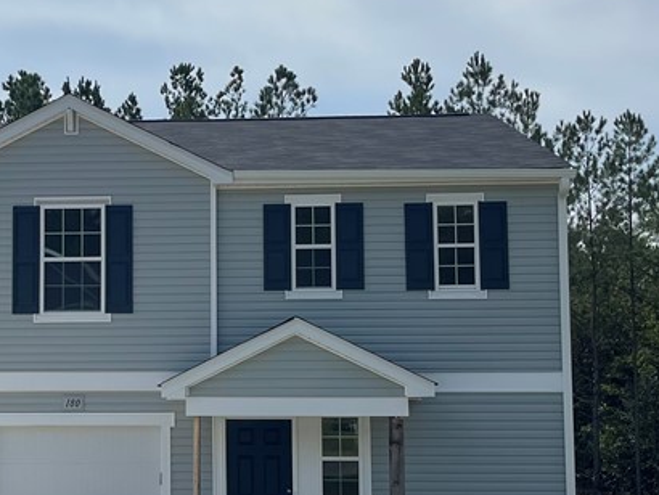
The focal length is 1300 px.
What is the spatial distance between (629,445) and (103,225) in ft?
77.0

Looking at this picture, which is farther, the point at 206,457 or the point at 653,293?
the point at 653,293

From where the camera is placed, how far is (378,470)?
17.6 meters

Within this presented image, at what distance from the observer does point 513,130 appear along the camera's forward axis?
2022cm

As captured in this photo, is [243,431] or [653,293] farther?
[653,293]

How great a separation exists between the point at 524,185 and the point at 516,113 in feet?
64.8

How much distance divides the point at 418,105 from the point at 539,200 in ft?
66.5

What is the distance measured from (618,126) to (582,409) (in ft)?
26.1

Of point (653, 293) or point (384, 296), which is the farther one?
point (653, 293)

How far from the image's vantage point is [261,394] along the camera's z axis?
16.5 m

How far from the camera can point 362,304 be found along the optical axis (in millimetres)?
17956

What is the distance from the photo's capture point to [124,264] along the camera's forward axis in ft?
57.8

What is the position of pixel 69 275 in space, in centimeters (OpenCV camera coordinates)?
(-355, 38, 1756)

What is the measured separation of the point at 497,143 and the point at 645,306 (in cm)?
2068

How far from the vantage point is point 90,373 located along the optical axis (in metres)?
17.3

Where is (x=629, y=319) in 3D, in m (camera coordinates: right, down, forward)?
(8.34, 2.04, 38.23)

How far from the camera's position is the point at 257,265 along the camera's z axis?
1791 centimetres

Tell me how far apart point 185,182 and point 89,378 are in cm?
300

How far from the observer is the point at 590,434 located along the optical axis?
3700 centimetres

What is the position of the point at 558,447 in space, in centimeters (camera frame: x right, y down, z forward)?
(300, 266, 1780)

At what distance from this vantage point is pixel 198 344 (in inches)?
691
